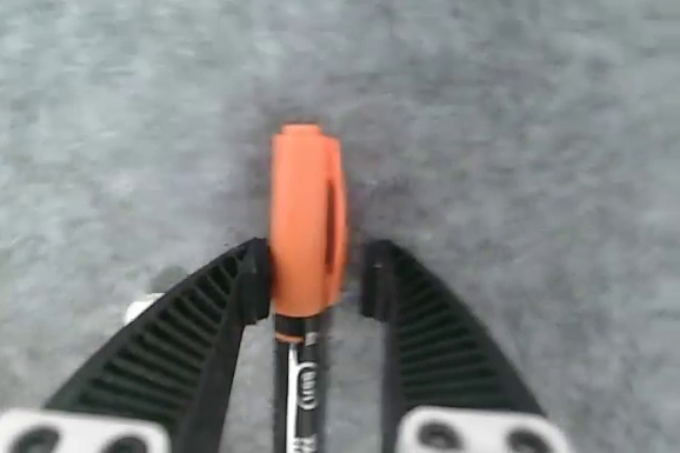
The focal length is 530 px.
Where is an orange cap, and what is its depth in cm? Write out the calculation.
Location: (307, 224)
Edge pixels: (308, 125), (308, 315)
Size in the image = 315 − 125 = 190 px
Physical size ≈ 4.1 cm
Distance = focal length × physical size / size in the image = 530 × 4.1 / 190 = 11.4 cm
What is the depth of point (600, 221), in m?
0.122
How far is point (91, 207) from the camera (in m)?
0.126
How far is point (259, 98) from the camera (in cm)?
12.3
